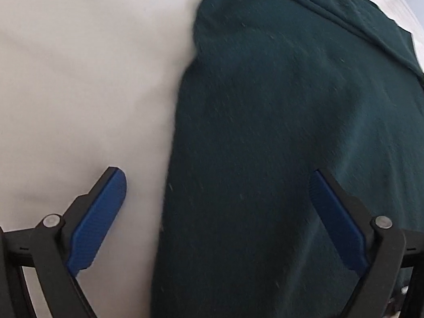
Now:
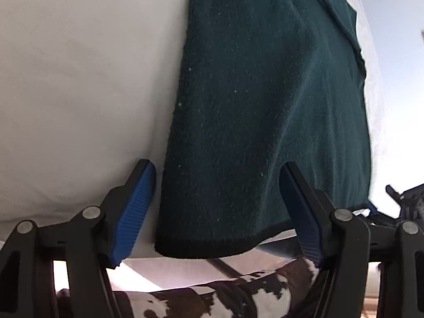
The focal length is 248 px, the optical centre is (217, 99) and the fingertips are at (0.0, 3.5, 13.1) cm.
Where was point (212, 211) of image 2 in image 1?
out of view
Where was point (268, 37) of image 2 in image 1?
[290, 114]
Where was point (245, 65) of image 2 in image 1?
[256, 161]
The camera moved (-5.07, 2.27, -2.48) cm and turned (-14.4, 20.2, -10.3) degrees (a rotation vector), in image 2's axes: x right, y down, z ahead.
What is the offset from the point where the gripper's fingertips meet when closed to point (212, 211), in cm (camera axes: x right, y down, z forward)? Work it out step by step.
Same point in image 1: out of view, so can't triangulate
Estimated depth ≈ 11.9 cm
Right of the camera ≈ -0.3 cm
Down from the camera ≈ 5.8 cm
Offset = (right, down, depth) - fingertips = (-0.3, 5.8, 11.9) - (0.0, 3.5, 13.1) = (-0.3, 2.3, -1.2) cm
Between the fingers? no
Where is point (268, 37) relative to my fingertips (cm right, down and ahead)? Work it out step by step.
Same point in image 1: (290, 114)
Lens distortion: small
Corrected for the turn = (290, 114) rotated by (14.4, -20.2, 10.3) degrees = (203, 56)
Shift in x = 203 - 268 = -65 px
Pixels from centre = 203 - 217 = -14 px
Depth = (focal length × move right - pixels from centre × move ahead) / shift = (248 × (-5.07) - (-14) × (-2.48)) / (-65) = (-1257.36 - 34.72) / (-65) = -1292.08 / (-65) = 19.9 cm
Right of the camera ≈ 4.2 cm
Down from the camera ≈ -5.2 cm
Offset = (right, down, depth) - fingertips = (4.2, -5.2, 19.9) - (0.0, 3.5, 13.1) = (4.2, -8.7, 6.8) cm
Between the fingers? no
